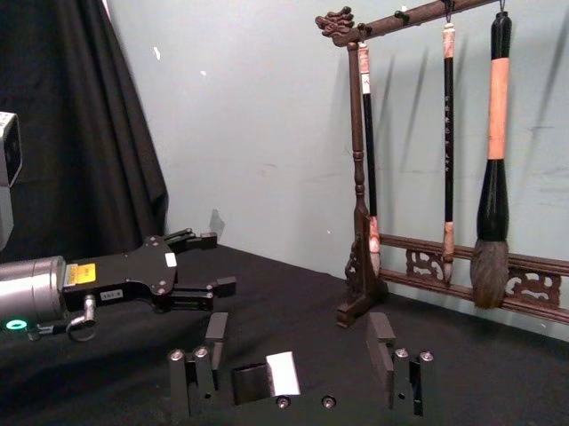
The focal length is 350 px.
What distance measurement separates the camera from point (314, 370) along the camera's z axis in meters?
0.354

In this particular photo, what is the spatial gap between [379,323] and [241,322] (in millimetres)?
333

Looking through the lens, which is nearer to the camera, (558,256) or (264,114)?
(558,256)

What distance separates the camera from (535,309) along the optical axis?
0.315m

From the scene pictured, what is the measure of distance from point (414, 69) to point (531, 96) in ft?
0.404

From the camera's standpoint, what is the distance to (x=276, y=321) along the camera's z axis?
453mm

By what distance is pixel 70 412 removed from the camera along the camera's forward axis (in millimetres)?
335

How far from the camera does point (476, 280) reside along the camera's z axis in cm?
32.1

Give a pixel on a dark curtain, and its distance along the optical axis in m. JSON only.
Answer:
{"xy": [80, 124], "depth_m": 0.858}

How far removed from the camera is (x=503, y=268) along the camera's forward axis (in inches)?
12.07

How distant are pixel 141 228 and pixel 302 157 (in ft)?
1.838

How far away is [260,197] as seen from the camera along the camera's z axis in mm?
666

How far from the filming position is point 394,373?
0.429ft

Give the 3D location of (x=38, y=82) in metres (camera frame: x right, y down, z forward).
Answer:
(-0.569, -0.305, 0.809)

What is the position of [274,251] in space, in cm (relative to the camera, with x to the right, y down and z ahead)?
(-1.6, 7.3, 66.9)

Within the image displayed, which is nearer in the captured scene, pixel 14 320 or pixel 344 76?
pixel 14 320

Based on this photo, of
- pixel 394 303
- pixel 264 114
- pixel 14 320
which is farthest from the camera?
pixel 264 114

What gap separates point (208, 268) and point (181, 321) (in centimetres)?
19.0
